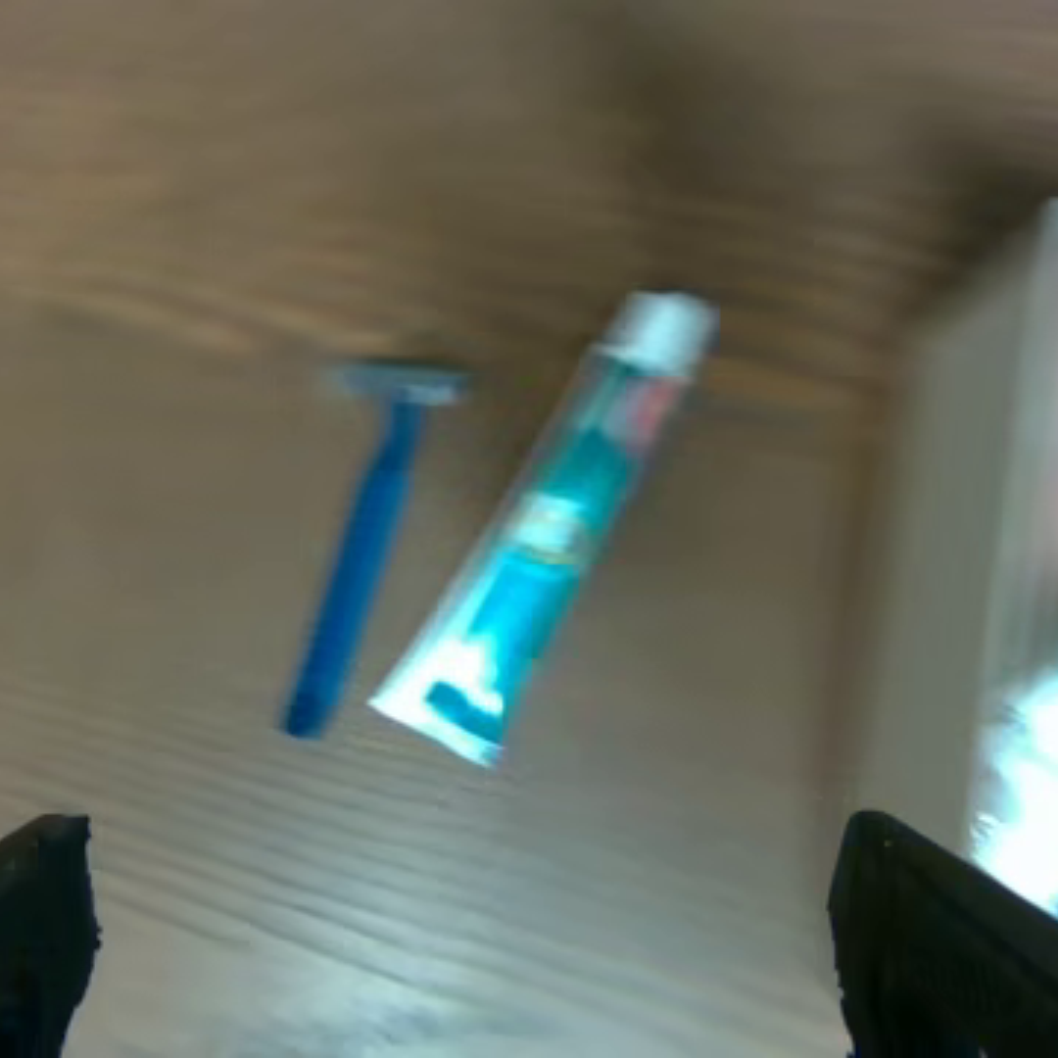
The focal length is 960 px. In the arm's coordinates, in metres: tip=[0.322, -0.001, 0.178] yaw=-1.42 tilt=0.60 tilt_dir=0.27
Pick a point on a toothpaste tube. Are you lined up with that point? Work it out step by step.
Toothpaste tube: at (454, 686)
Going straight down, the gripper lands at: (488, 733)
Offset right in the picture: about -0.010 m
Offset up in the picture: about 0.014 m
Picture right, in the arm's axes = (cos(yaw), sin(yaw)) = (cos(-1.42), sin(-1.42)) = (0.150, -0.989)
Picture up, in the arm's axes = (-sin(yaw), cos(yaw)) = (0.989, 0.150)
Move = offset right * picture right + offset up * picture up = -0.010 * (0.150, -0.989) + 0.014 * (0.989, 0.150) = (0.012, 0.012) m
Goal = tip + move = (0.322, -0.001) + (0.012, 0.012) = (0.334, 0.011) m
Length of the move = sqrt(0.012^2 + 0.012^2) = 0.017 m
Lined up (within 0.02 m)? 0.017 < 0.02, so yes
